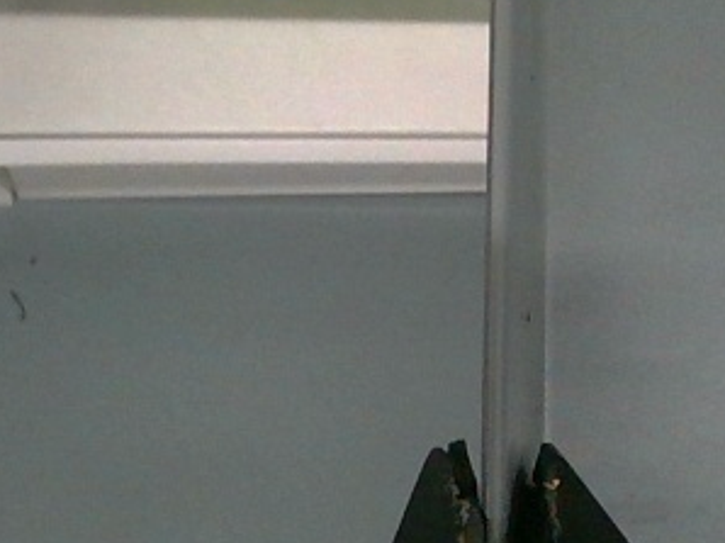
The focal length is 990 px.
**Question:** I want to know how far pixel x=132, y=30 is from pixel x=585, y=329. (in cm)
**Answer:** 92.5 centimeters

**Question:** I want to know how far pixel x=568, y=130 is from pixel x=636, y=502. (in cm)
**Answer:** 4.3 centimeters

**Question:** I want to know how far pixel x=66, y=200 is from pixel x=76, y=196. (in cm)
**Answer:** 1.2 centimeters

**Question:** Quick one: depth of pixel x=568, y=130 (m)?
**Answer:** 0.115 meters

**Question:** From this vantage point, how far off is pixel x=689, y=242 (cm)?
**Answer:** 11.2 centimeters

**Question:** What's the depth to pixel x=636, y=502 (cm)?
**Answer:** 10.5 centimeters

